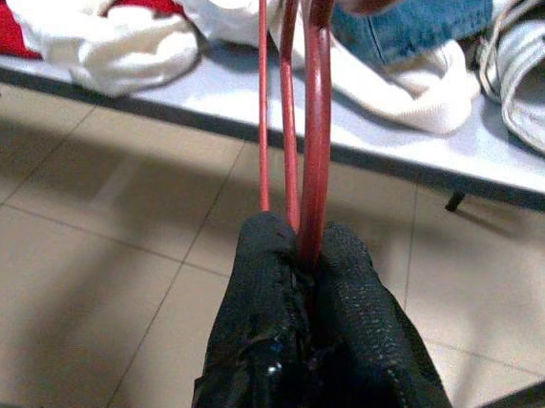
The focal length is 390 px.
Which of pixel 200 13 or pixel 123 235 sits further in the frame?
pixel 123 235

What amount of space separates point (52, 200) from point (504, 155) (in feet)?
3.50

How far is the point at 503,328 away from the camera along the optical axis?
0.86m

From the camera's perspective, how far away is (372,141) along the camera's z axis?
0.23 m

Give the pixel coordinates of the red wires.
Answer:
(312, 120)

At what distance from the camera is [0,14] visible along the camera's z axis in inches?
10.74

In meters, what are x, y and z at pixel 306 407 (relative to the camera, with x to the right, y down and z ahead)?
(0.005, 0.029, 0.056)

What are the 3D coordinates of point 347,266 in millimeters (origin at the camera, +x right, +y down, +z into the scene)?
(13, 11, 70)

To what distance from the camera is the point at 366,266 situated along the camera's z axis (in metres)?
0.07

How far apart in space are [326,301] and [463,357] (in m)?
0.91

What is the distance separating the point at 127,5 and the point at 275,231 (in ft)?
0.78

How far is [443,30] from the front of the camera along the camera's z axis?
0.728ft

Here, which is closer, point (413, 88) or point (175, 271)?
point (413, 88)

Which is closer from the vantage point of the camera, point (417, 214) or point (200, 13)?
point (200, 13)

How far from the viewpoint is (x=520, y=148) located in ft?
0.75

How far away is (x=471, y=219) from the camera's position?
3.354 ft

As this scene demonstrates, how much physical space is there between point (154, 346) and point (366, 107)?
0.76m

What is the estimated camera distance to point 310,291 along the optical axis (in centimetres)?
7.0
